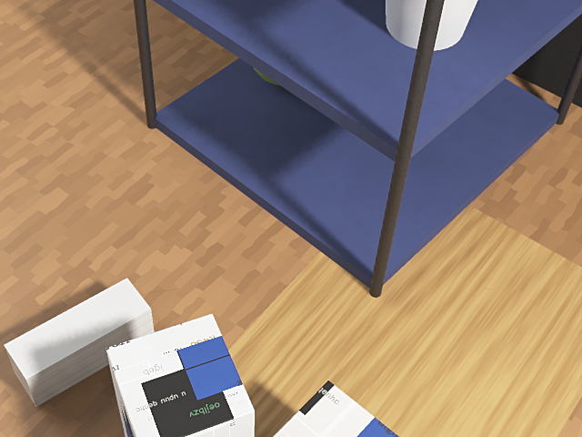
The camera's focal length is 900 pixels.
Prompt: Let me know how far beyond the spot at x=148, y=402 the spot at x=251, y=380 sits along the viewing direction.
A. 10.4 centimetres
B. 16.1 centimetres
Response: B

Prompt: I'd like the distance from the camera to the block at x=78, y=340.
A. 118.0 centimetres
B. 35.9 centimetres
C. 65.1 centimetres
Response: C

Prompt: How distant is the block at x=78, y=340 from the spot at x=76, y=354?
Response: 1.0 centimetres

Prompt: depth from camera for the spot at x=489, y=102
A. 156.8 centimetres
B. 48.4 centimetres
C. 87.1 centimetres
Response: C

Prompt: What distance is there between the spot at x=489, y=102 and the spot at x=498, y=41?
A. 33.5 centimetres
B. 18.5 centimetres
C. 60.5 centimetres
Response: B

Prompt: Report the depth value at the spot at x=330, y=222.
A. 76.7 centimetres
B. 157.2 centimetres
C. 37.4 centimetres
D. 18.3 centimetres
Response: A

